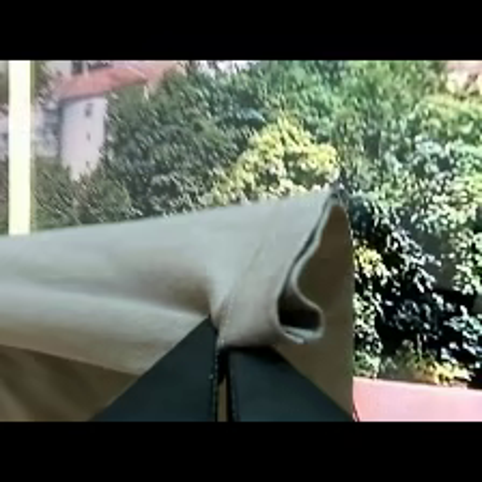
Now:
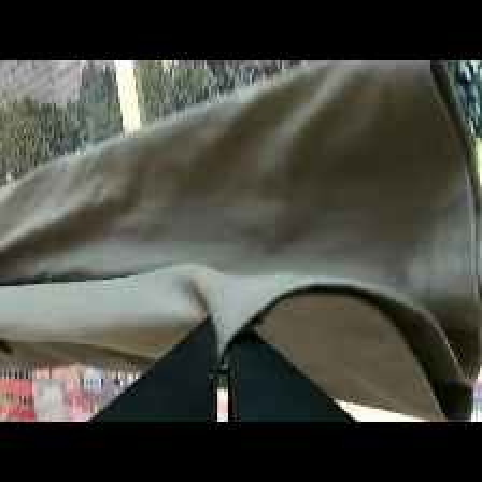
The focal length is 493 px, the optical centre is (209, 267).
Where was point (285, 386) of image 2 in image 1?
on the gripper
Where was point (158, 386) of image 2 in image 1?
on the gripper
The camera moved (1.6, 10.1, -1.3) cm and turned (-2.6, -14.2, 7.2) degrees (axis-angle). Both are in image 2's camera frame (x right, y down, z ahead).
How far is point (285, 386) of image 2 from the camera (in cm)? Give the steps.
In image 1: it moves with the camera, so can't triangulate
Depth by eye ≈ 11.3 cm
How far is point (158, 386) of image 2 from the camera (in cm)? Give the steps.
In image 1: it moves with the camera, so can't triangulate
Depth by eye ≈ 11.2 cm
